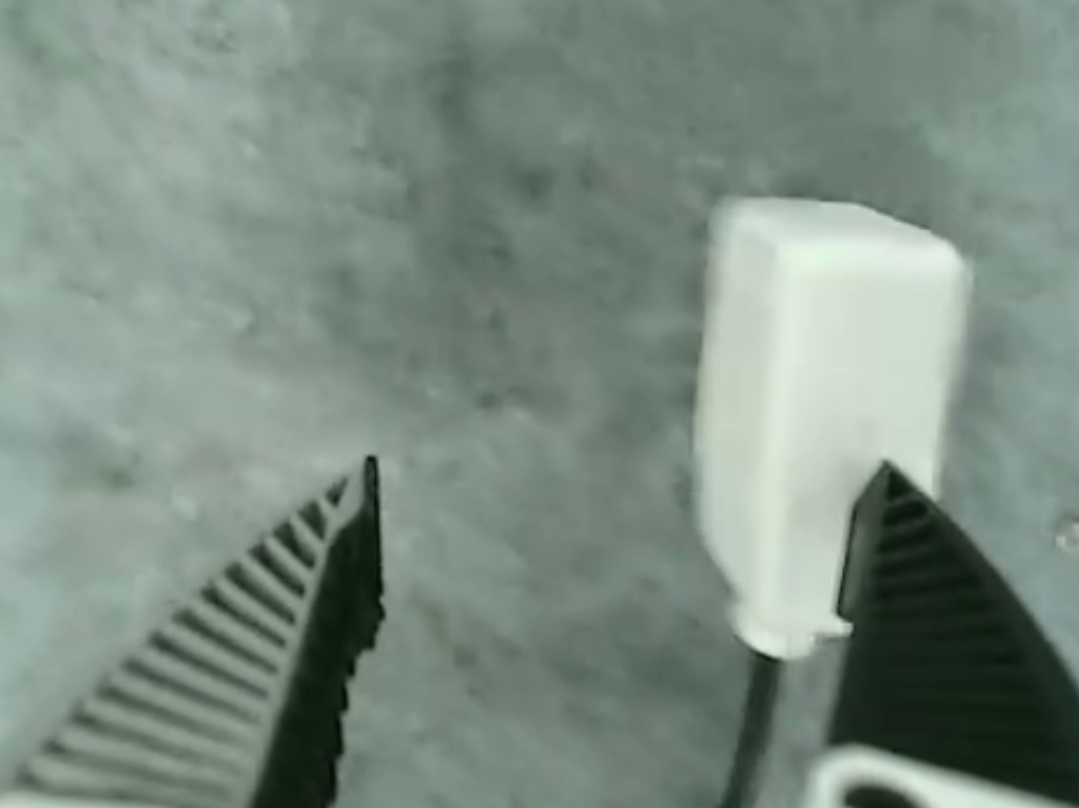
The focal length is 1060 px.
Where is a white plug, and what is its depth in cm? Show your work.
Position in the image: (834, 352)
Edges: (808, 652), (845, 204)
Size in pixels = √((845 - 808)² + (652 - 204)²) = 450 px
Actual size ≈ 5.3 cm
Depth = focal length · actual size / size in pixels = 1060 · 5.3 / 450 = 12.5 cm
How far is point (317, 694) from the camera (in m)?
0.092
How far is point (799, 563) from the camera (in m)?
0.122
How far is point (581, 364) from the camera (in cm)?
13.7
